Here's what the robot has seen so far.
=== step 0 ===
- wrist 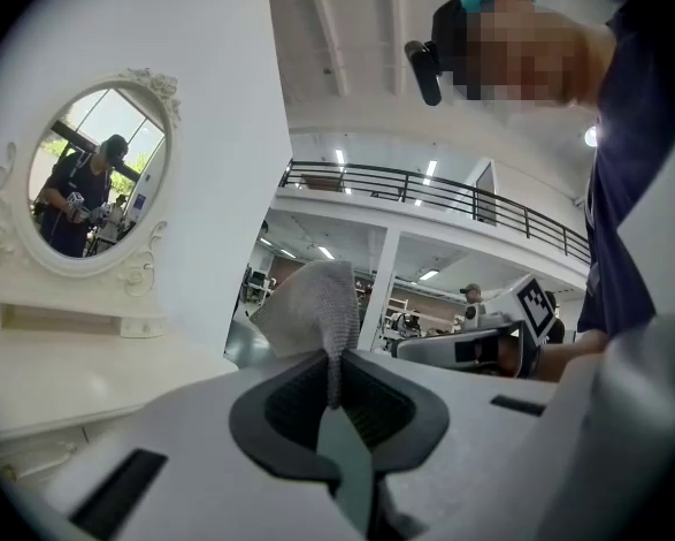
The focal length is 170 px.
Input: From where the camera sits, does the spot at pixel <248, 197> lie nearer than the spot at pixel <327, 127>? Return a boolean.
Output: true
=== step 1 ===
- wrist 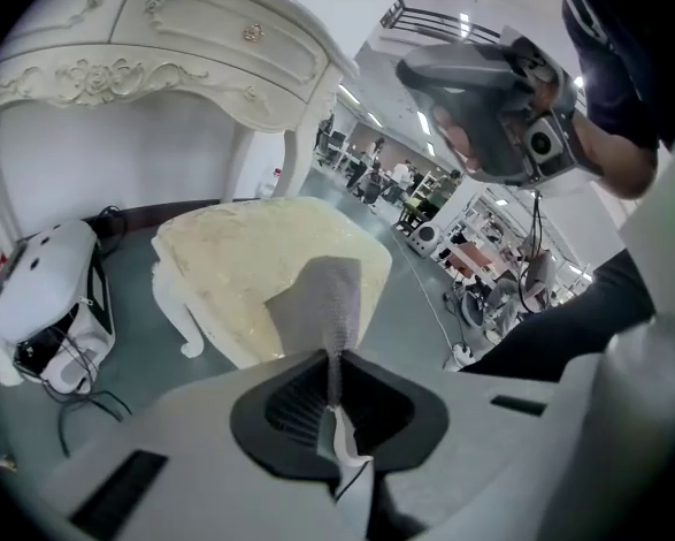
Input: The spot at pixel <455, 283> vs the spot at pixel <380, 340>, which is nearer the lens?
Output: the spot at pixel <380, 340>
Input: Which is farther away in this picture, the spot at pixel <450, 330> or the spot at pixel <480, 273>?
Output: the spot at pixel <480, 273>
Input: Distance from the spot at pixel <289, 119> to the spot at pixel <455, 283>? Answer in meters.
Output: 2.32 m
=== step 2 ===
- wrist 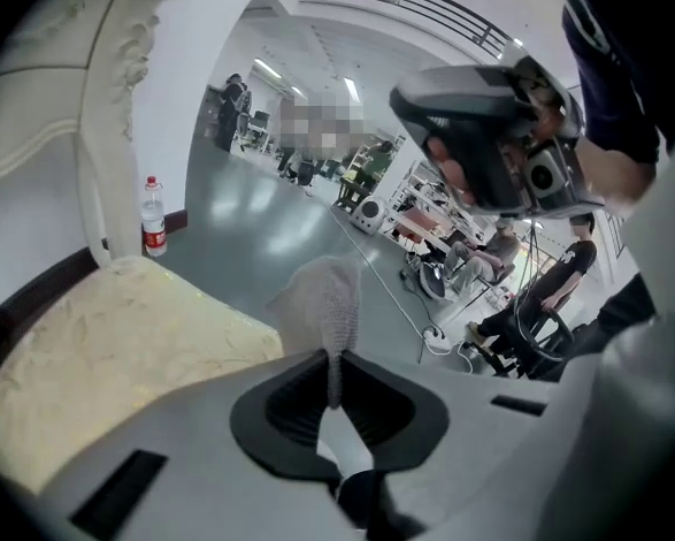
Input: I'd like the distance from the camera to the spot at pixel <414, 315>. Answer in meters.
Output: 1.14 m
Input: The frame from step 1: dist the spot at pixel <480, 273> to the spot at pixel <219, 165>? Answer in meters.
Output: 3.37 m
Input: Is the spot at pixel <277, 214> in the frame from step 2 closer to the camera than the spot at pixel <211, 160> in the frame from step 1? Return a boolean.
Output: false
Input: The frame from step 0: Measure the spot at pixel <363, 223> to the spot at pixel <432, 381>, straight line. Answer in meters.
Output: 2.75 m
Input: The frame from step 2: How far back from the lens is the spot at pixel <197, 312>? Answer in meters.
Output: 0.14 m
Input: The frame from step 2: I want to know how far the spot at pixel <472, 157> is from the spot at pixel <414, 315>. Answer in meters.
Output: 1.21 m
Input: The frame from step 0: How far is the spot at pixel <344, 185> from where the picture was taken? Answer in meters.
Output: 3.03 m
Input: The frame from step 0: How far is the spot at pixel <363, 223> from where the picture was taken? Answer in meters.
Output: 2.67 m
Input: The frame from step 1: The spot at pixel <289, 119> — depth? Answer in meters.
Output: 0.29 m
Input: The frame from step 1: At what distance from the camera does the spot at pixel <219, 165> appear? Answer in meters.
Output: 0.56 m
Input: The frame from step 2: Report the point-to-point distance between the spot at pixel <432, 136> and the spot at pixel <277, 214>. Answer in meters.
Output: 1.37 m
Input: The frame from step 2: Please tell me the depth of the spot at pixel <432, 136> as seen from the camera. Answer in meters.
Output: 0.10 m
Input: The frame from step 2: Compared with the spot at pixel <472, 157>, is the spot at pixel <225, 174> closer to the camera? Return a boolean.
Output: false
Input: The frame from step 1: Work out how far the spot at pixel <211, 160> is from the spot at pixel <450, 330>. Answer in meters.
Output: 1.74 m
